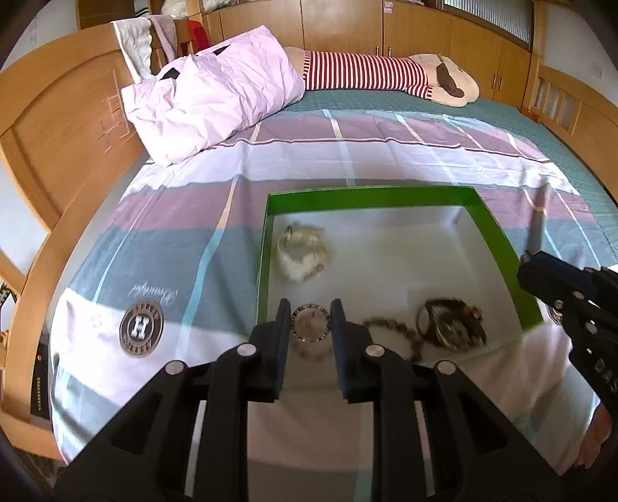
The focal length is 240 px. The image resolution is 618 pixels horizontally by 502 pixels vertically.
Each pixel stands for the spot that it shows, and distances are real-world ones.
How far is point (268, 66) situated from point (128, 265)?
651 mm

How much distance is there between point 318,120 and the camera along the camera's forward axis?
57.7cm

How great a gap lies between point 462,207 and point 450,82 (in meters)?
0.801

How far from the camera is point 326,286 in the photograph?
10.72 inches

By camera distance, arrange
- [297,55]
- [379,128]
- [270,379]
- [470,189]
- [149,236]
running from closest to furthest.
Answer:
[270,379] < [470,189] < [149,236] < [379,128] < [297,55]

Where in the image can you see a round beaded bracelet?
[310, 323]

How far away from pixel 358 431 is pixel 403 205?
0.269 m

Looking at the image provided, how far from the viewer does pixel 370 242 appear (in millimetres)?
307

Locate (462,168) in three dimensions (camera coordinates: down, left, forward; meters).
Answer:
(-0.167, -0.331, 0.417)

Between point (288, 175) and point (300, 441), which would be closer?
point (300, 441)

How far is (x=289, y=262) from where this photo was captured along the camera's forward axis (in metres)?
0.246

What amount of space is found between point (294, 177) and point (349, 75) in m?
0.678

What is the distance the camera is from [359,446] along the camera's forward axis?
158 mm

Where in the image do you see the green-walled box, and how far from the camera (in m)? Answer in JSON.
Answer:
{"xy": [498, 228], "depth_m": 0.219}

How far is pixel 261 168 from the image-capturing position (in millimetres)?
440

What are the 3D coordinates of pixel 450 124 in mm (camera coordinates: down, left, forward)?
(-378, -441, 572)

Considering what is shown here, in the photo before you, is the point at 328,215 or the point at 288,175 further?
the point at 288,175

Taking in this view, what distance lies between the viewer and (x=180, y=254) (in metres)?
0.316

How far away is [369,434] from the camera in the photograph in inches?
6.52
